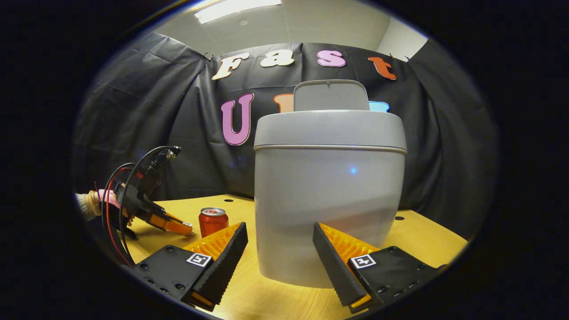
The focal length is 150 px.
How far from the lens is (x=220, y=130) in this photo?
0.778m

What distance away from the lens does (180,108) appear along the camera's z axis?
67.8 centimetres

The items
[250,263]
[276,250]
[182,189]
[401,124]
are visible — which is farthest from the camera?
[182,189]

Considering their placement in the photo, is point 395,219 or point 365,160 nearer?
point 365,160

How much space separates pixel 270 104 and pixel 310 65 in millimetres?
400

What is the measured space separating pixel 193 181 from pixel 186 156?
0.187 meters

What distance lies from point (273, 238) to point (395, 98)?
36.96 inches

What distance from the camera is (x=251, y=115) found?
26.93 inches

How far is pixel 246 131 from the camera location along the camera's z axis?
68.2 centimetres

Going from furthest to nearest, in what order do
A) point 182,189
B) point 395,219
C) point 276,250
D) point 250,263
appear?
point 182,189, point 395,219, point 250,263, point 276,250

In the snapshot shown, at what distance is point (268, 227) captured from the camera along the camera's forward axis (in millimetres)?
155

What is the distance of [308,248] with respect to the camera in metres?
0.143

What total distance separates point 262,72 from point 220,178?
0.822 m

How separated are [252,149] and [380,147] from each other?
662mm

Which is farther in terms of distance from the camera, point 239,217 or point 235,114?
point 235,114

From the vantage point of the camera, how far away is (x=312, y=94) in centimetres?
31.5

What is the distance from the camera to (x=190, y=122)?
28.98 inches

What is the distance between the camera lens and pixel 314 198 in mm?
143

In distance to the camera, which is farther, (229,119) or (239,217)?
(229,119)

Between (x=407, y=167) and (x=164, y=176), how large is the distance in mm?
1393

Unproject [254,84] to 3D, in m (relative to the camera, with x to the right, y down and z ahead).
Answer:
(-0.184, -0.535, 0.688)

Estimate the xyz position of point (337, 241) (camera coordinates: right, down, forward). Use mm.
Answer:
(45, 75, 99)

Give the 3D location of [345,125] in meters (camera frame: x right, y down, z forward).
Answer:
(0.062, -0.047, 0.132)
